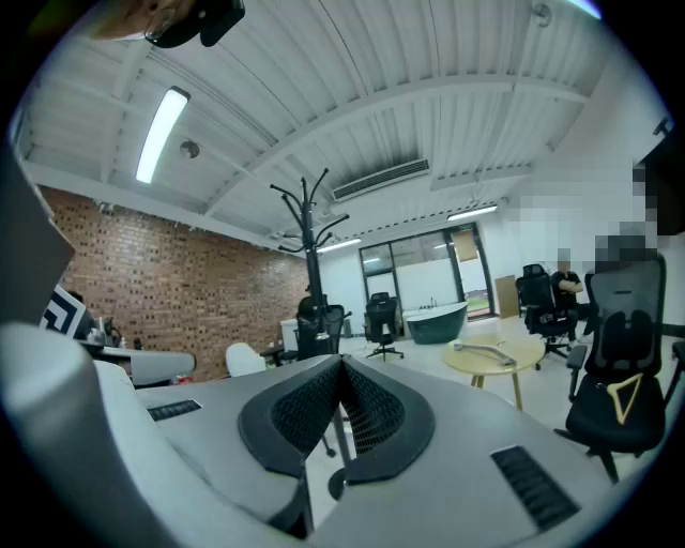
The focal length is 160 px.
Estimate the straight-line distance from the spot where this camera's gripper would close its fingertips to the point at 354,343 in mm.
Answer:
6405

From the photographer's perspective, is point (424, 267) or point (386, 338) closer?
point (386, 338)

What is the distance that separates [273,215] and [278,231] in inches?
23.08

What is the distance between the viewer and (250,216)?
4.239 metres

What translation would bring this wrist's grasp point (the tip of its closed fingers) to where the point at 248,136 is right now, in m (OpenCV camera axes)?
(-1.502, -2.274, 1.925)

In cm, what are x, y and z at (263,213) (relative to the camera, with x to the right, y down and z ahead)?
(-215.4, -158.8, 425.2)

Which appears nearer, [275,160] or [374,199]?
[275,160]

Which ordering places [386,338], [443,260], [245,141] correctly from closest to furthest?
[245,141] < [386,338] < [443,260]

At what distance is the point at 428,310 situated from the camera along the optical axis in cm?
559.1

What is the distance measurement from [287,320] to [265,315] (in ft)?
3.096

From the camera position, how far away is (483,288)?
5.266 m

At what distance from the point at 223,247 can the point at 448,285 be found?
8.002 metres

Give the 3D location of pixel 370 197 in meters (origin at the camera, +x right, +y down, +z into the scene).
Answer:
(0.761, -1.702, 3.617)

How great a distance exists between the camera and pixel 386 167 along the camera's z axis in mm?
3264

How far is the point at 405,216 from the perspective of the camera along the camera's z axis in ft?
19.268

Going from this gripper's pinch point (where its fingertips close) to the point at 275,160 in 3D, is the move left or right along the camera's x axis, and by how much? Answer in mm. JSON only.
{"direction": "left", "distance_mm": 1092}

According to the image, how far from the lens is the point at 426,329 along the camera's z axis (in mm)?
4223

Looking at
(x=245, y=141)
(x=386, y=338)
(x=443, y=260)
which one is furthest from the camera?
(x=443, y=260)

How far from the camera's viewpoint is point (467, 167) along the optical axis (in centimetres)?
318.6

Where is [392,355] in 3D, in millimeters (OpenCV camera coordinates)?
(1441, 2356, 3925)

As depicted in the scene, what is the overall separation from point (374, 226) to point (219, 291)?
5.807 metres

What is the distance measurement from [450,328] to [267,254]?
19.939 ft

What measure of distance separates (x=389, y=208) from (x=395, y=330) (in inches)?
151.20

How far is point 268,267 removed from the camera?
16.555 ft

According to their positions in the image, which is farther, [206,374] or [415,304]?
[415,304]

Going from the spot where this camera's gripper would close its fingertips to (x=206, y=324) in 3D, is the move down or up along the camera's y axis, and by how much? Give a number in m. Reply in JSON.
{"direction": "down", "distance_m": 1.195}

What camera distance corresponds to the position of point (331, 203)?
157.51 inches
